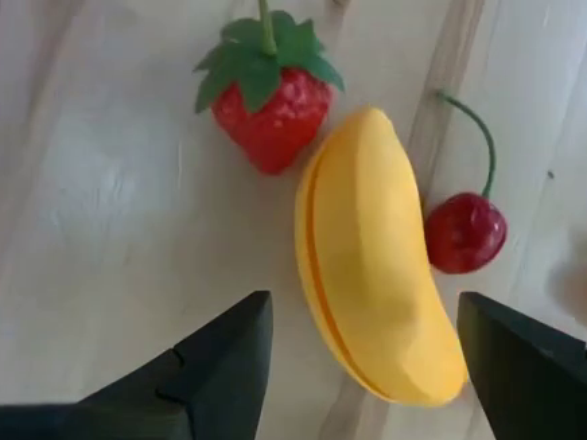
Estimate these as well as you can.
To be in line with the strawberry, the fingertips should slide 2.6cm to the left.
The hand-frame displacement from the fingertips to the red cherry is 2.9cm to the right, 1.1cm up and 2.8cm forward.
In camera coordinates, the strawberry has a depth of 10.1cm.
